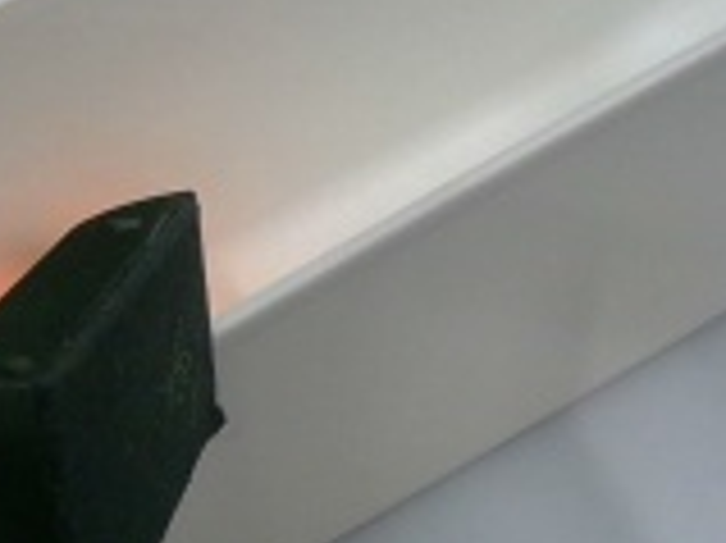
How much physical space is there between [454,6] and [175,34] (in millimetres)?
67

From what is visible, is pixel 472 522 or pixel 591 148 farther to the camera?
pixel 472 522

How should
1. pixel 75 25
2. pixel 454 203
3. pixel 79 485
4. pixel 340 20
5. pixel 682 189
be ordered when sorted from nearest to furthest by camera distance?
pixel 79 485 → pixel 454 203 → pixel 682 189 → pixel 75 25 → pixel 340 20

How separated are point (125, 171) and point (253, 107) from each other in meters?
0.033

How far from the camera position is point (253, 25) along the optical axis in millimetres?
223

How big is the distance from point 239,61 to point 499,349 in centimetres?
9.4

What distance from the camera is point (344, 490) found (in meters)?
0.197

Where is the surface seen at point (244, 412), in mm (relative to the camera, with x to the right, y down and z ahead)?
(-18, 22, 160)

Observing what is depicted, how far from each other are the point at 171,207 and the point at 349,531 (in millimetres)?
136

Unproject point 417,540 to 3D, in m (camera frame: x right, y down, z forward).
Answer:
(0.012, 0.059, 0.216)

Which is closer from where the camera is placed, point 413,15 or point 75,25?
point 75,25

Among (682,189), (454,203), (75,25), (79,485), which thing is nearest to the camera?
(79,485)

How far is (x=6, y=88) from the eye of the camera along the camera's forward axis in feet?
0.694

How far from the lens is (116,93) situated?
0.728 feet

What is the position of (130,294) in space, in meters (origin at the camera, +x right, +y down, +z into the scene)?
(-0.019, 0.002, 0.086)

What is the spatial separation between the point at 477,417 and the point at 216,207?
0.093 meters

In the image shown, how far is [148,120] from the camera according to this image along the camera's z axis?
0.230 metres

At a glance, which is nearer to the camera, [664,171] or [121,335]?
[121,335]

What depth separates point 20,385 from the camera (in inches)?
2.81

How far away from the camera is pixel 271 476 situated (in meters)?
0.180

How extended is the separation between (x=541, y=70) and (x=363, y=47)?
0.054 metres

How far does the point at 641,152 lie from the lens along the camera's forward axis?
0.502 feet

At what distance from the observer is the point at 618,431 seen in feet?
0.703
